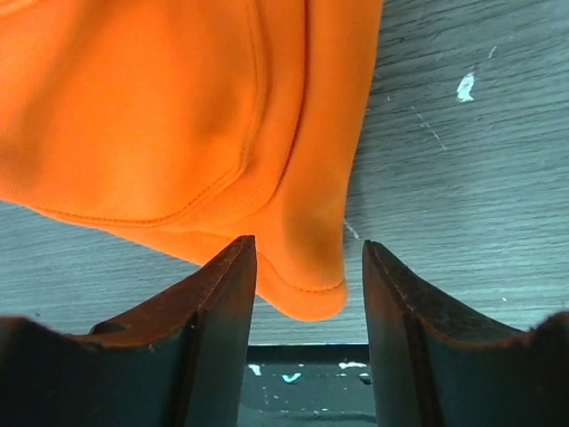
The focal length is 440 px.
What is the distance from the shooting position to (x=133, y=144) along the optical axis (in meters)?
0.15

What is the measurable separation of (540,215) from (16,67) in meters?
0.17

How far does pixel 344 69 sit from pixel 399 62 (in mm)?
24

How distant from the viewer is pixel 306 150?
0.14m

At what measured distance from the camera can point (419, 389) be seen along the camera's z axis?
0.07 m

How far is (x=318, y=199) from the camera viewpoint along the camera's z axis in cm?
14.9

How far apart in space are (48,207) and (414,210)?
0.14 meters

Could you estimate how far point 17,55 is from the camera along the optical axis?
0.11 m

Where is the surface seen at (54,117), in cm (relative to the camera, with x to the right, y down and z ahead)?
(-7.1, -2.9, 13.8)

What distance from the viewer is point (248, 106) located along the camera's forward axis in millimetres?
141

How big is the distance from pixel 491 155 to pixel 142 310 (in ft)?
0.39

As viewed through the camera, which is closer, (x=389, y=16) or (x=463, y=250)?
(x=389, y=16)

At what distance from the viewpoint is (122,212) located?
17.4 cm

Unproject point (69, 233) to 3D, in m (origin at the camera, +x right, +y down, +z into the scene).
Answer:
(-0.110, 0.010, 0.233)

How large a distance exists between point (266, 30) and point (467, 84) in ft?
0.21

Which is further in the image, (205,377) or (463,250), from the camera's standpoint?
(463,250)

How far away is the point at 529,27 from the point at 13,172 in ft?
0.54

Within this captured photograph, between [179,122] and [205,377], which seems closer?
[205,377]

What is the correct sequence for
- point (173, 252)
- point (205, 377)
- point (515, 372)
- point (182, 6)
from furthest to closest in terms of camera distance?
point (173, 252), point (182, 6), point (205, 377), point (515, 372)

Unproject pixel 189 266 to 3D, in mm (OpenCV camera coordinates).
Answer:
(-46, 26, 220)

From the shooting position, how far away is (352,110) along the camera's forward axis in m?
0.13

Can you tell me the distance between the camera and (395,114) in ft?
0.48

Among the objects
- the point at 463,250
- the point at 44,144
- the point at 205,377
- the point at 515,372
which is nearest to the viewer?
the point at 515,372
